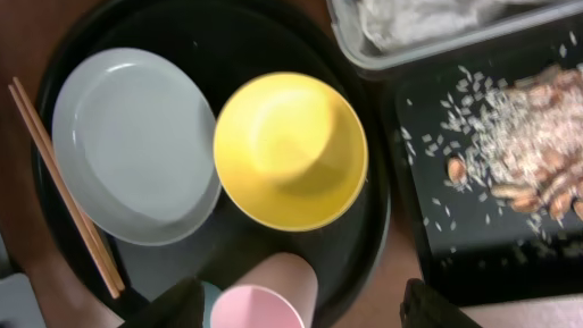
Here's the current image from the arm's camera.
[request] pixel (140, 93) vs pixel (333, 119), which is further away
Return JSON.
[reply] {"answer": "pixel (140, 93)"}
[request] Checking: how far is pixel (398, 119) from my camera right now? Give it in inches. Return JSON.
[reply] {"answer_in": 11.7}
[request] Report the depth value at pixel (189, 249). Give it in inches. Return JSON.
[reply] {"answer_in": 15.0}
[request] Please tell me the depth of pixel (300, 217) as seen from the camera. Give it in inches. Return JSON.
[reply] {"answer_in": 12.5}
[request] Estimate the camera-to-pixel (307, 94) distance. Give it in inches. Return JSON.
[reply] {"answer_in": 11.7}
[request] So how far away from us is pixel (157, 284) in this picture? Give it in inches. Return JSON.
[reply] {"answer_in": 15.8}
